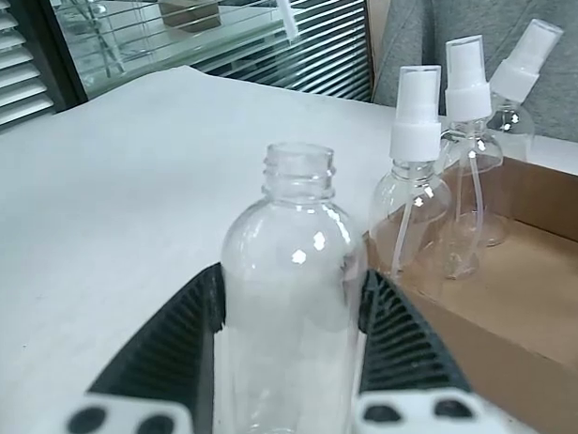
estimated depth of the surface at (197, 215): 38.8 cm
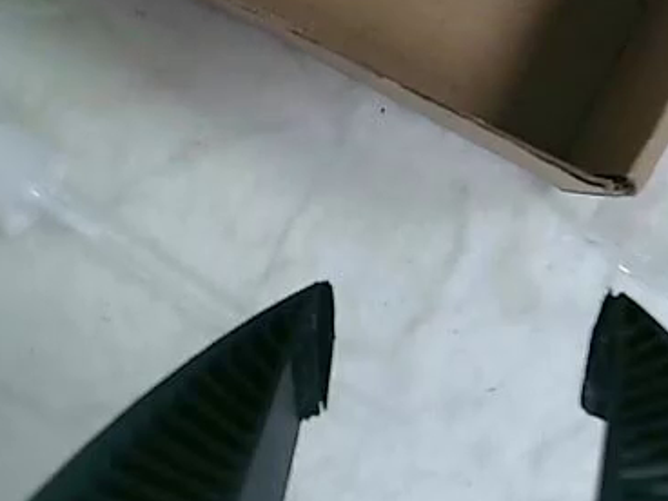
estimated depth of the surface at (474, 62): 22.1 cm
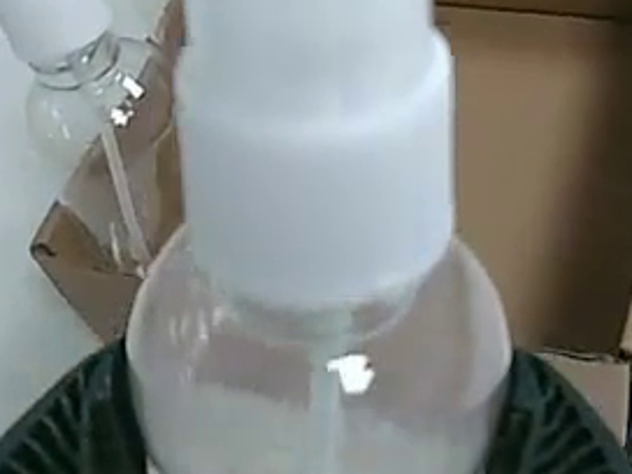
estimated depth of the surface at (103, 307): 28.9 cm
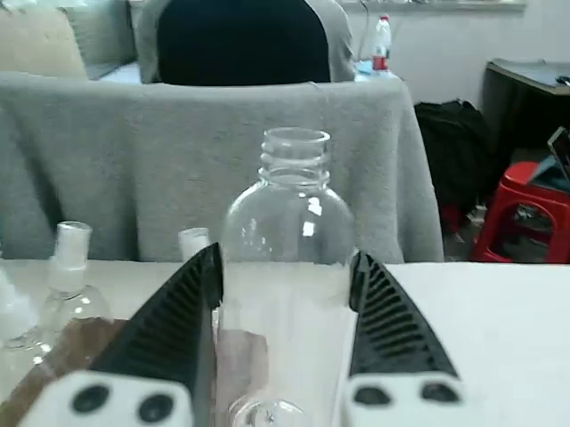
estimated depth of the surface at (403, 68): 194.0 cm
